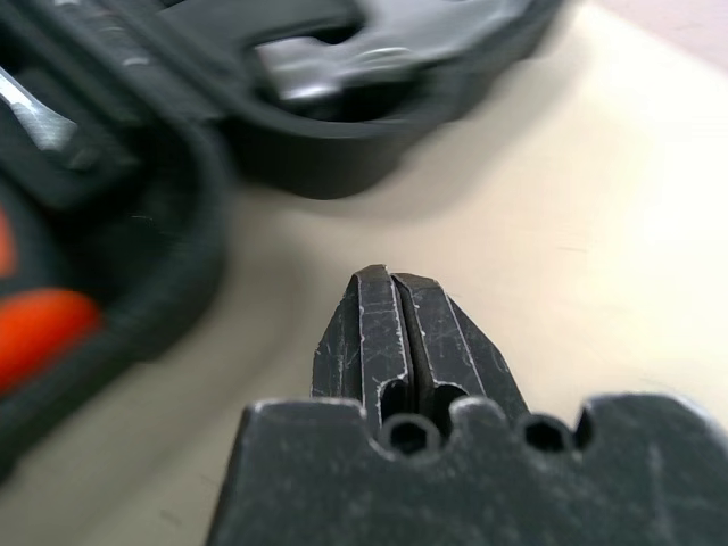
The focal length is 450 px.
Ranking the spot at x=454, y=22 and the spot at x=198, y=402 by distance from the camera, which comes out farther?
The spot at x=454, y=22.

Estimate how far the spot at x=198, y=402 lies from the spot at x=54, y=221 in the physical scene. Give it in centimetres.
5.4 cm.

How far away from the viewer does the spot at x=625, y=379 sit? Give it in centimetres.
11.5 cm.

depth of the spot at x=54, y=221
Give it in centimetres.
10.3 cm.

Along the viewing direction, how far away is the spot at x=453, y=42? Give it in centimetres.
13.2 cm.

